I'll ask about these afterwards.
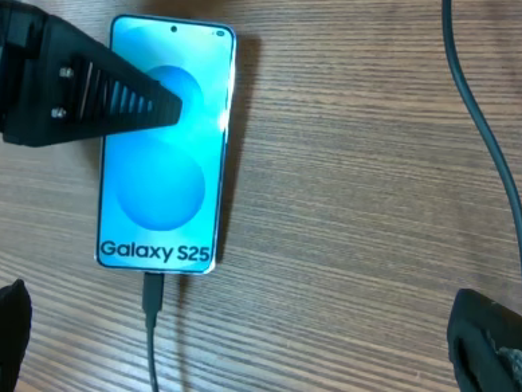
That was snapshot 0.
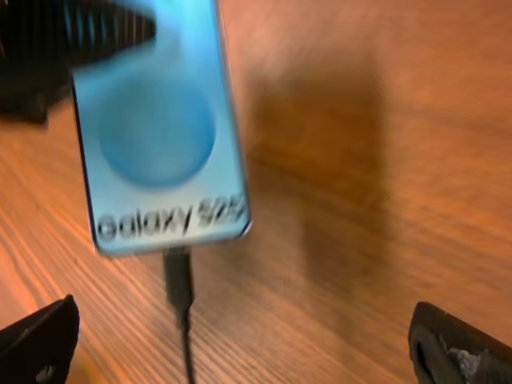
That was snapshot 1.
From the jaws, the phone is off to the left as seen in the photo.
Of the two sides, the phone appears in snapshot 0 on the left.
